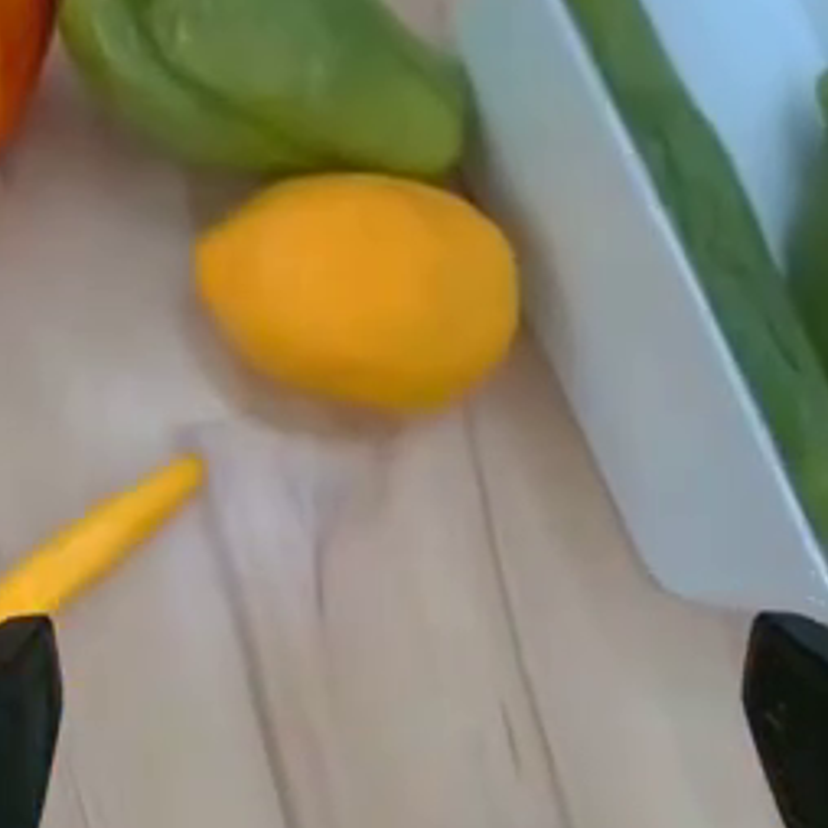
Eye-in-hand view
**Question:** Were this image turned on its side counterclockwise, would the green chayote be shown below or above the cucumber?
**Answer:** Below

**Question:** Is it accurate to tell a viewer of this photo that the green chayote sits on the right side of the small yellow pepper at (89,539)?
**Answer:** Yes

**Question:** If the image centre were the origin and the x-axis pointed left, would the cucumber's x value be positive or negative?
**Answer:** Negative

**Question:** Poking the small yellow pepper at (89,539) so it moves toward the image's vertical centre line: left or right side?
**Answer:** Left

